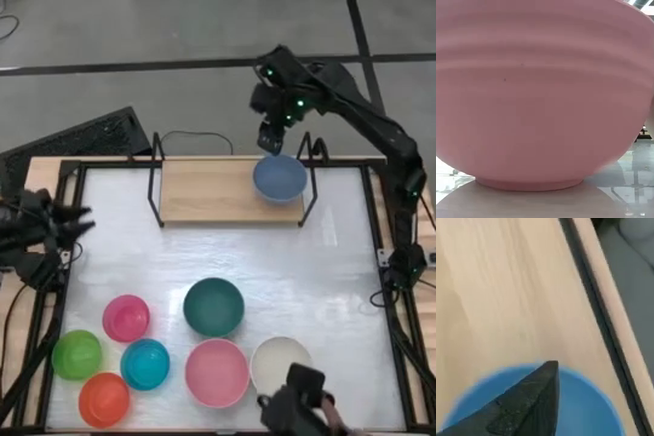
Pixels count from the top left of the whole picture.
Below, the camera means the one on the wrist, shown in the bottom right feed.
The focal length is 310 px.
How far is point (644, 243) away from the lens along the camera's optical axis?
1.227 meters

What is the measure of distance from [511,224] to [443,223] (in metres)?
0.071

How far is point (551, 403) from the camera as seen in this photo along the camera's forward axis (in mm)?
91

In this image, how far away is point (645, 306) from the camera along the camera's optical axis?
3.923 ft

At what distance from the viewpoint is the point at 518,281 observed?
333 mm

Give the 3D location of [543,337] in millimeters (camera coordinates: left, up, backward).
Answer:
(0, -11, -324)

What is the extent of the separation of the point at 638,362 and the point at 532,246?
0.178 metres

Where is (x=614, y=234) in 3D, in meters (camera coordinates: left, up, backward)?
(-0.281, 0.374, -1.229)

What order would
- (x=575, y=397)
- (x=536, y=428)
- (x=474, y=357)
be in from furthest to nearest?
(x=474, y=357) → (x=575, y=397) → (x=536, y=428)

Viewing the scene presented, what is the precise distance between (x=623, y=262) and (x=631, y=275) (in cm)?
5.9

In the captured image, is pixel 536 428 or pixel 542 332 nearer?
pixel 536 428

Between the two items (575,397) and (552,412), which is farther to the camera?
(575,397)

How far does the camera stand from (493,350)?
1.057ft

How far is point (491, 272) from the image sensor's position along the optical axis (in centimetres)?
33.4

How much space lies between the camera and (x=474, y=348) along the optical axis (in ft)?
1.058

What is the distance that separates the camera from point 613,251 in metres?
1.221

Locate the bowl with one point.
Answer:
(561, 427)

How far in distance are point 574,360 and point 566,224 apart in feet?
0.504
